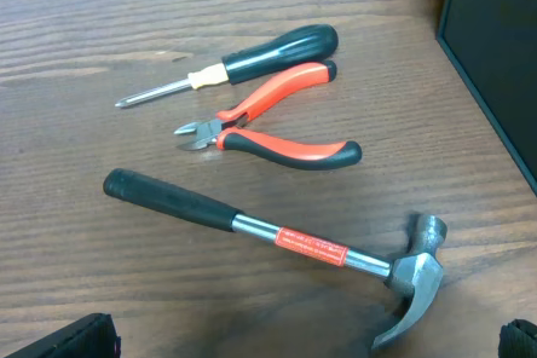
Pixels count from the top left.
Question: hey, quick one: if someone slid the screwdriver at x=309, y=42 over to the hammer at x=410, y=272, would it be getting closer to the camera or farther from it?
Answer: closer

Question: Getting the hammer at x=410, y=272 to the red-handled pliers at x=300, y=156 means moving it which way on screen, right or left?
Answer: left

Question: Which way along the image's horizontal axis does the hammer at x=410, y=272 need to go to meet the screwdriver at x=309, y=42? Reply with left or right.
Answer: left

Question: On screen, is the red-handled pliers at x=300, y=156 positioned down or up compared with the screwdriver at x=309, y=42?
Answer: down

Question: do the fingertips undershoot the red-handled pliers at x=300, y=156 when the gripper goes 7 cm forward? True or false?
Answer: True

